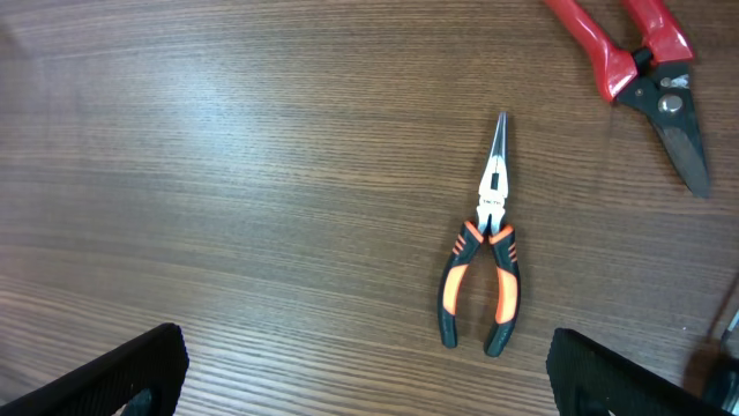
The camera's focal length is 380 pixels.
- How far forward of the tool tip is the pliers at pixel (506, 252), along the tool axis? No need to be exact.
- 0.14 meters
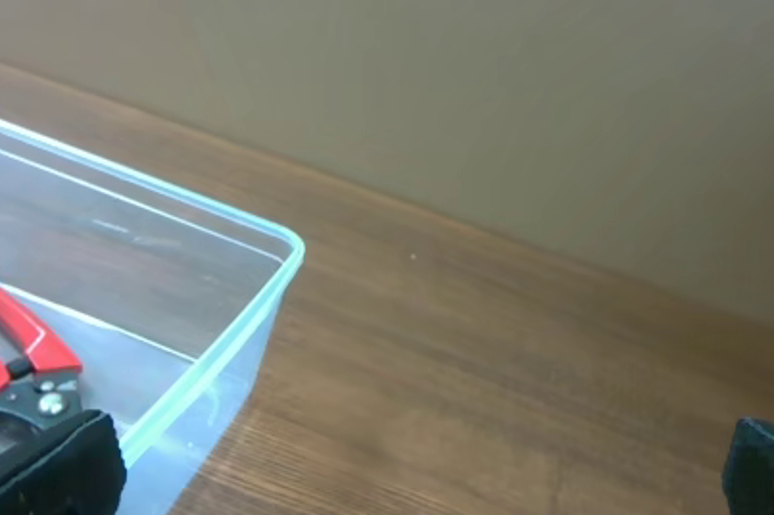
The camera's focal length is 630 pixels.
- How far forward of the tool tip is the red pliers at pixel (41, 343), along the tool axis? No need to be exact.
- 0.19 meters
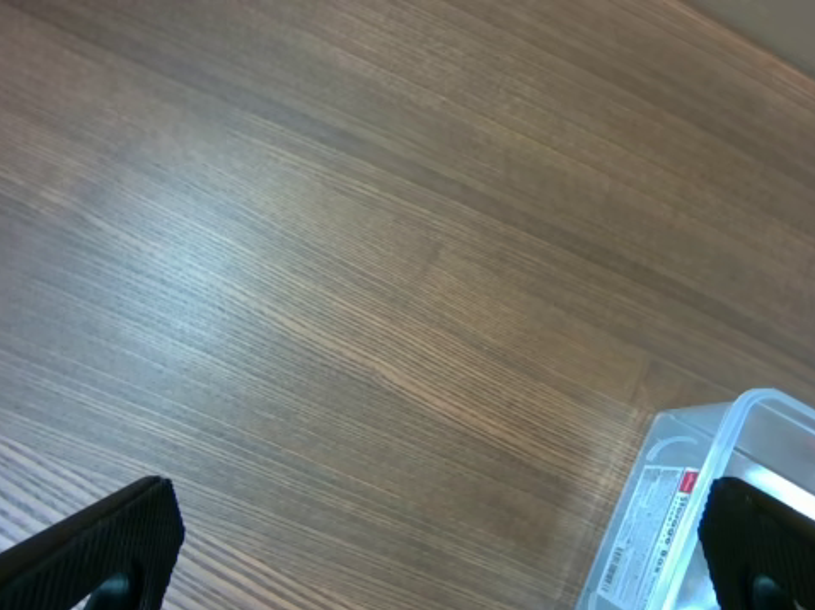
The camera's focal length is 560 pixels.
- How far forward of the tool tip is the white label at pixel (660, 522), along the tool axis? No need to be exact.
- 0.14 meters
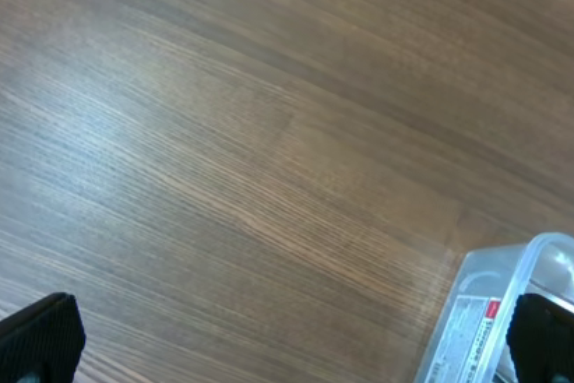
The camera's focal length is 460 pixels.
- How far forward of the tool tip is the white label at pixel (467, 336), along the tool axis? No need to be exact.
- 0.15 meters
